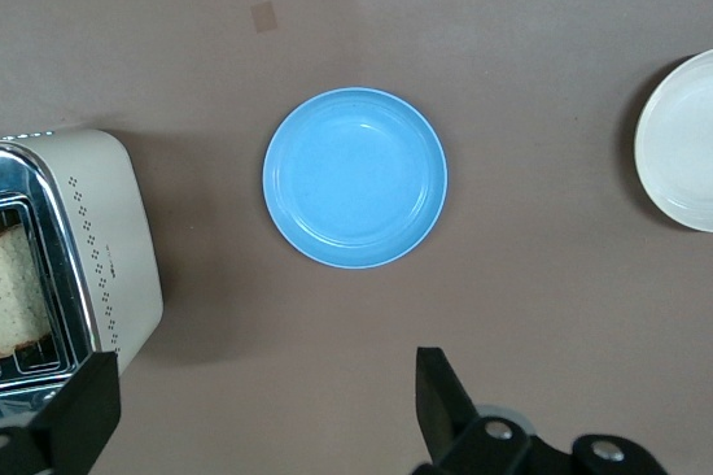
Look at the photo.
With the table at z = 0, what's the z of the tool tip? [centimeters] Around 40.8 cm.
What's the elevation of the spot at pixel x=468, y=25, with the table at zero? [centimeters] Around 0.0 cm.
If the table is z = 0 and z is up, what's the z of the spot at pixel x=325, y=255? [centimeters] Around 1.6 cm.
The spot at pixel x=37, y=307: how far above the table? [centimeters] Around 16.9 cm.
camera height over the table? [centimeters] Around 56.1 cm.
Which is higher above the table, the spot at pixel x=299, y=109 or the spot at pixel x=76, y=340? The spot at pixel x=76, y=340.
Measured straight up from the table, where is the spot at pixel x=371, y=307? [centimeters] Around 0.0 cm.
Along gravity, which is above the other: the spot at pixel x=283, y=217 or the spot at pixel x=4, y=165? The spot at pixel x=4, y=165.
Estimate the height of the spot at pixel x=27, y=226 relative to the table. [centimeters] Around 17.9 cm.
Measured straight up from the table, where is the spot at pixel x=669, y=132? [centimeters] Around 1.7 cm.
